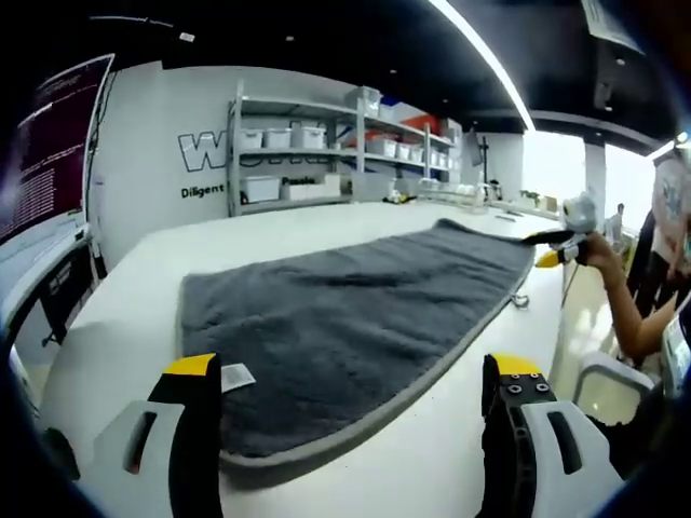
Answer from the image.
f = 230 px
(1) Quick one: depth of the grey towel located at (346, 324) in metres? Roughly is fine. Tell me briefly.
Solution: From the viewpoint of this photo, the grey towel located at (346, 324) is 0.2 meters away.
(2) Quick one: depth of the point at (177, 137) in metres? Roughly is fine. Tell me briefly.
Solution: From the viewpoint of this photo, the point at (177, 137) is 1.7 meters away.
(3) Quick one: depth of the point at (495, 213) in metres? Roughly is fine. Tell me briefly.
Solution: From the viewpoint of this photo, the point at (495, 213) is 1.3 meters away.
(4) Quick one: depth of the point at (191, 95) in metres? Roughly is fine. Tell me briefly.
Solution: From the viewpoint of this photo, the point at (191, 95) is 1.6 meters away.
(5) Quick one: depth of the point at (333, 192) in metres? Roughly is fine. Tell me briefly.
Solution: From the viewpoint of this photo, the point at (333, 192) is 2.8 meters away.
